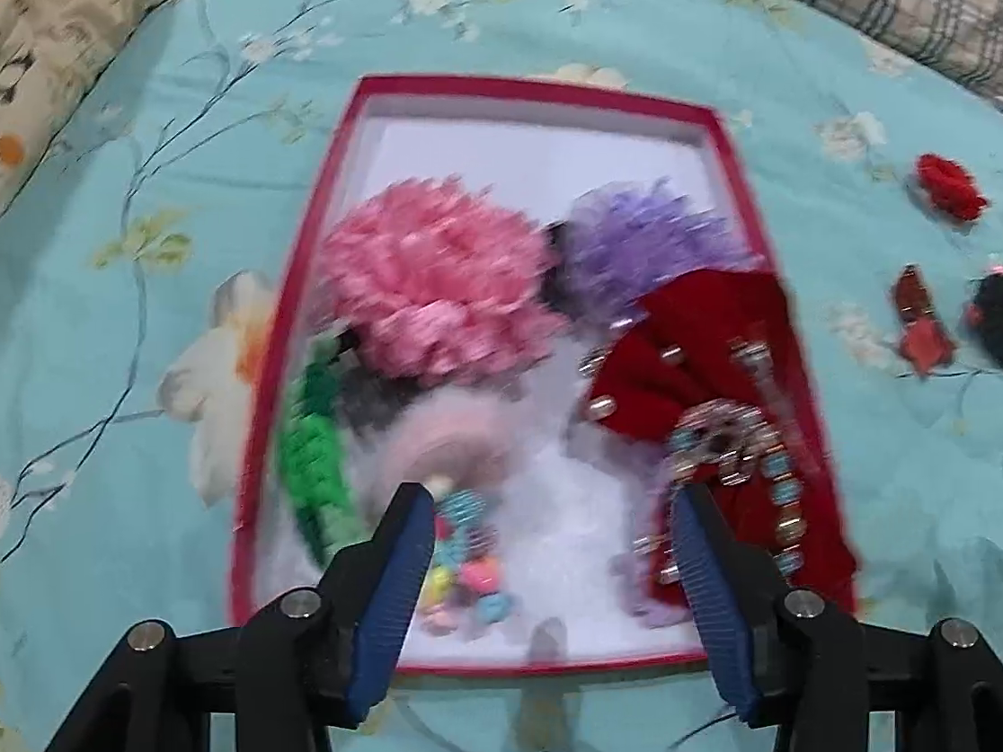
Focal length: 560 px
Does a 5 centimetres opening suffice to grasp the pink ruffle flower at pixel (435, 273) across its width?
Nope
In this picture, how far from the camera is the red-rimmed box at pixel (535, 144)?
30.0 centimetres
